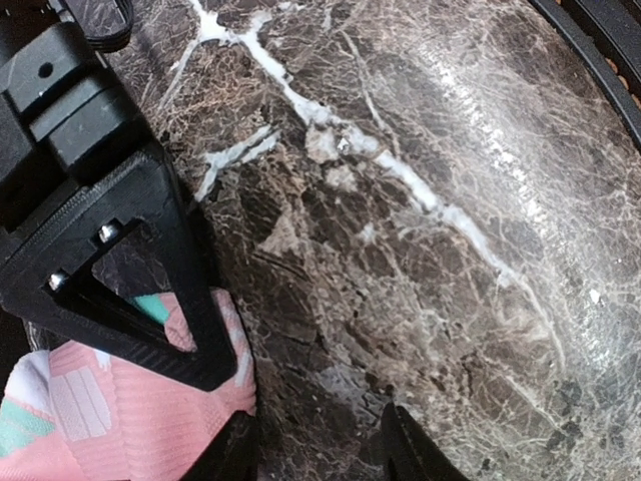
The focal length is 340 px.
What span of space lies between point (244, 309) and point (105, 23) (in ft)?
0.66

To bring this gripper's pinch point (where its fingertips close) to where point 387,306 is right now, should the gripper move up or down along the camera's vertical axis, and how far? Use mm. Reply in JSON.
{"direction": "up", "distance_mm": 34}

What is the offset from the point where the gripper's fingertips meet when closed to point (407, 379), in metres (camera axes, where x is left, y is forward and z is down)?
(-0.028, 0.010, -0.009)

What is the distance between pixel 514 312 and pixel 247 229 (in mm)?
94

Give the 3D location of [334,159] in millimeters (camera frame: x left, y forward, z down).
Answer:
(-7, 112, -27)

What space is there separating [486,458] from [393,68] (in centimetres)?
13.8

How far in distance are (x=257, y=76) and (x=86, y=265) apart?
92mm

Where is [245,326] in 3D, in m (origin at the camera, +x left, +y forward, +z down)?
(0.024, 0.122, 0.031)

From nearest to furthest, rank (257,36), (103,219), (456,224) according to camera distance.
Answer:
1. (103,219)
2. (456,224)
3. (257,36)

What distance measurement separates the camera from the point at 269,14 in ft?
0.40

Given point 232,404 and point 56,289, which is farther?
point 232,404

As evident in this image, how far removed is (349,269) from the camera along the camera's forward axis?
11.0 centimetres

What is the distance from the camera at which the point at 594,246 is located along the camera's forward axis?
0.271 feet

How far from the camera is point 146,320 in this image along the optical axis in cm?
10.8

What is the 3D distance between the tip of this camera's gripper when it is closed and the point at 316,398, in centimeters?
2.1

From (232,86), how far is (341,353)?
0.356 ft

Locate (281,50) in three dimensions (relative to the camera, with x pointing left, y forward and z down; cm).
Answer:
(1.2, 11.9, -7.4)

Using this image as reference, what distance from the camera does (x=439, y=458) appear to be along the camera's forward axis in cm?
6.1

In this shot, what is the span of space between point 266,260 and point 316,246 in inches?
0.75

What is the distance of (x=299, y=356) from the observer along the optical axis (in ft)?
0.38

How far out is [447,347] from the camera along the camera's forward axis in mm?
99

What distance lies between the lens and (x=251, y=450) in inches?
3.32

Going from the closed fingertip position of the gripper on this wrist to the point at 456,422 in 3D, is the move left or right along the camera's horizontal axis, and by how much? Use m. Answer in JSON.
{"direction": "right", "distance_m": 0.045}

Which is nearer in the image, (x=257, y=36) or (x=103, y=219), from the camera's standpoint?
(x=103, y=219)

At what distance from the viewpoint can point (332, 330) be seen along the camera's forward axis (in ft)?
0.37

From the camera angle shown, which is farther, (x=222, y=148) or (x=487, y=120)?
(x=222, y=148)

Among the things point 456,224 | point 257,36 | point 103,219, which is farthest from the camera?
point 257,36
